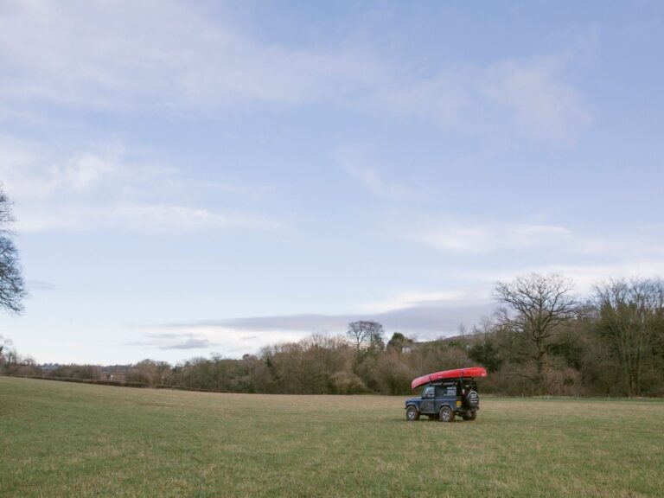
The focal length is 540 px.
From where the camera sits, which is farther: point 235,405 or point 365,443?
point 235,405

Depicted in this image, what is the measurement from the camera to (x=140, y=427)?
23438mm

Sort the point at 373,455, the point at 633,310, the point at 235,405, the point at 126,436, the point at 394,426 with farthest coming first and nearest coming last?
the point at 633,310
the point at 235,405
the point at 394,426
the point at 126,436
the point at 373,455

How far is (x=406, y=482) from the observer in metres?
11.5

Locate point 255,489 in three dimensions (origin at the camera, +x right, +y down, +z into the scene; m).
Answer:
(-1.55, 4.88, 10.90)

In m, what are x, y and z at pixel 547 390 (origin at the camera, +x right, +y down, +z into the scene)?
(26.99, 17.69, 67.31)

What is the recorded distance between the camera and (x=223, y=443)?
18.0 metres

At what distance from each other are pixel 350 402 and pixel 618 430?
3464cm

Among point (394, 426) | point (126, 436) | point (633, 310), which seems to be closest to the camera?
point (126, 436)

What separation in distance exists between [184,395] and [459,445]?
48.5 meters

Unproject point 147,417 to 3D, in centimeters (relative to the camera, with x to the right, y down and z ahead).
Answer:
(-1001, 912, 2917)

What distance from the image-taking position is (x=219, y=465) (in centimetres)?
1369

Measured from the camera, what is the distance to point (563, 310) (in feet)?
225

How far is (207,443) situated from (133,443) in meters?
2.45

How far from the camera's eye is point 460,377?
88.2 feet

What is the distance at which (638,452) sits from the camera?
15.4m

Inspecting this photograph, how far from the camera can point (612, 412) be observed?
3225 centimetres

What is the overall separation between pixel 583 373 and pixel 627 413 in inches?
1683

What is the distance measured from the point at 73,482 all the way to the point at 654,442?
17316mm

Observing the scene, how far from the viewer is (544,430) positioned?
72.5ft

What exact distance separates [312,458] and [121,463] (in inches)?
196

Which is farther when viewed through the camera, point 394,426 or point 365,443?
point 394,426
